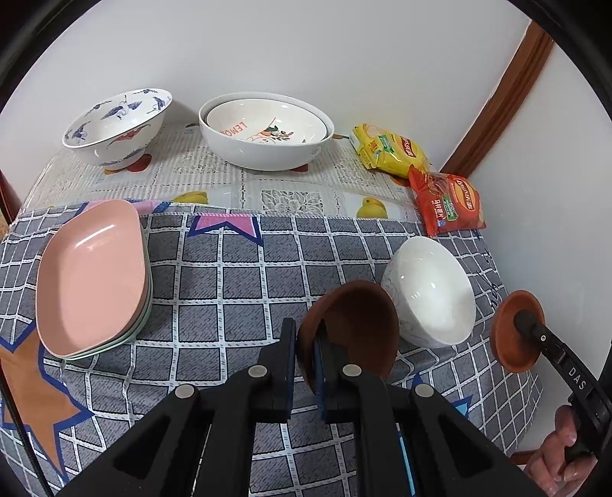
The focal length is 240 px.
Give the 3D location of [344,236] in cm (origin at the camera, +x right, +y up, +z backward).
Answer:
(5.1, 3.6, -28.1)

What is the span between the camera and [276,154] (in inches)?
9.94

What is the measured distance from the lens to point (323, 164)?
356 millimetres

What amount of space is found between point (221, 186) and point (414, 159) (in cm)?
35.5

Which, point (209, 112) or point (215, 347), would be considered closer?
point (215, 347)

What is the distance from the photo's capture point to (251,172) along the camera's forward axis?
0.999 ft

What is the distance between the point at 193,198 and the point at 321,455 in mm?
297

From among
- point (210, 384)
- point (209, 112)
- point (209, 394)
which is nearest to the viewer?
point (209, 394)

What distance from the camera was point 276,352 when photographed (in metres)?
0.088

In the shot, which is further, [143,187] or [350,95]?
[350,95]

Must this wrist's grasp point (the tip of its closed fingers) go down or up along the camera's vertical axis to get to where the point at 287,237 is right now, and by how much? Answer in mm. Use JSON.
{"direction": "up", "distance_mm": 66}

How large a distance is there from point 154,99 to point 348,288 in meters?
0.410

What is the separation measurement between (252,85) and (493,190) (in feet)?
2.026

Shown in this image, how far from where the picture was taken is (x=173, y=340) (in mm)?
177

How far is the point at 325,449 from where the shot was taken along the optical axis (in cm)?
15.8

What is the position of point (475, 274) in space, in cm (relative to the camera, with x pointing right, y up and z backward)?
(29.9, -1.5, -32.6)

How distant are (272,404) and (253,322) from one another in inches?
5.66

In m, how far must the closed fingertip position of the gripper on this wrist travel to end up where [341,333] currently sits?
0.028

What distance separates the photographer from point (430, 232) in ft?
1.033

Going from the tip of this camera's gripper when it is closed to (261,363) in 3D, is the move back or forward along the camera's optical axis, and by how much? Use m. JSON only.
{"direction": "back", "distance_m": 0.048}

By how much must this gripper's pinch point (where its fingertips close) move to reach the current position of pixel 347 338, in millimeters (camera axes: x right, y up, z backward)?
(29, -11, -11)

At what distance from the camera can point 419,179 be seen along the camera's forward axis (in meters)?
0.332

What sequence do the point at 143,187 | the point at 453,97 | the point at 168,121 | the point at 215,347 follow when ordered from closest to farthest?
1. the point at 215,347
2. the point at 143,187
3. the point at 168,121
4. the point at 453,97

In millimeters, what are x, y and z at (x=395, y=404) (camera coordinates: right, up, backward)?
(30, -44, -61)

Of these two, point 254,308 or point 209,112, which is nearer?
point 254,308

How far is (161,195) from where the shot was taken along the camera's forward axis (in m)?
0.246

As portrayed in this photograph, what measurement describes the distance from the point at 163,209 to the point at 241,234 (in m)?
0.097
